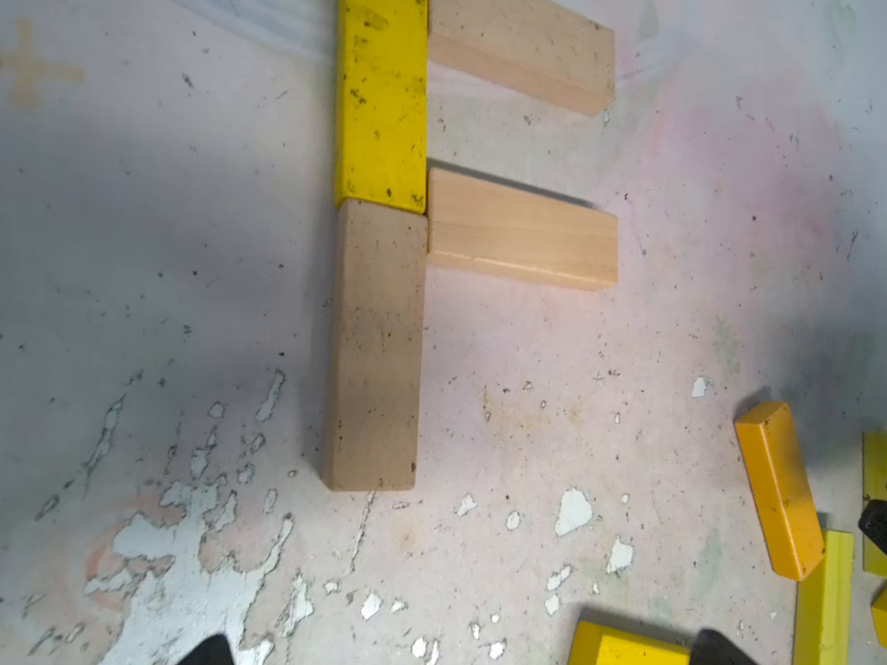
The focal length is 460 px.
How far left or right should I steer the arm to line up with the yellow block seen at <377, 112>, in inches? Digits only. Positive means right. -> -1.1
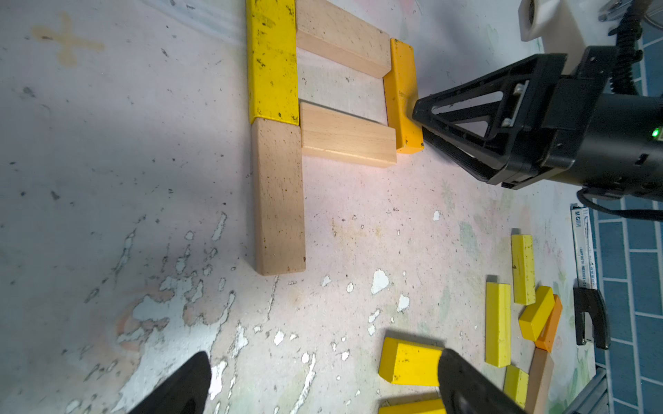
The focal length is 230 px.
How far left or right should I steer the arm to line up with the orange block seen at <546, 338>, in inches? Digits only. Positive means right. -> 12.9
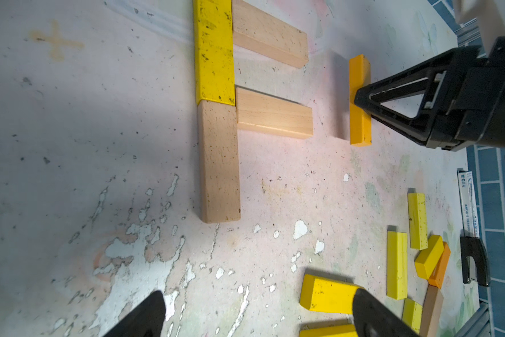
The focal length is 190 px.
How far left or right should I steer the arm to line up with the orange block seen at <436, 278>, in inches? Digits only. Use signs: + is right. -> 12.7
